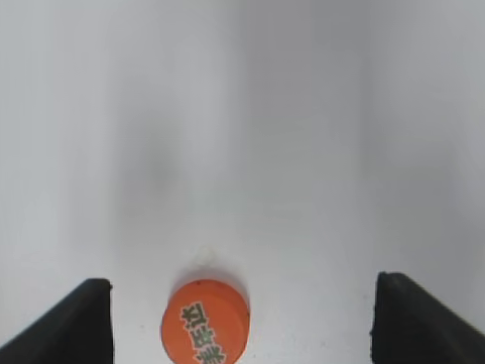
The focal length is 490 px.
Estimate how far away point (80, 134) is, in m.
0.162
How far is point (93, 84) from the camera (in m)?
0.159
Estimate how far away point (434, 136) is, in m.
0.157
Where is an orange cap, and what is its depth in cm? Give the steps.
Pixel: (205, 322)
Edges: (164, 318), (247, 336)
Span in the image = √((247 - 164)² + (336 - 318)²) = 85 px
Physical span ≈ 2.7 cm
Distance = focal length · physical span / span in the image = 490 · 2.7 / 85 = 15.6 cm
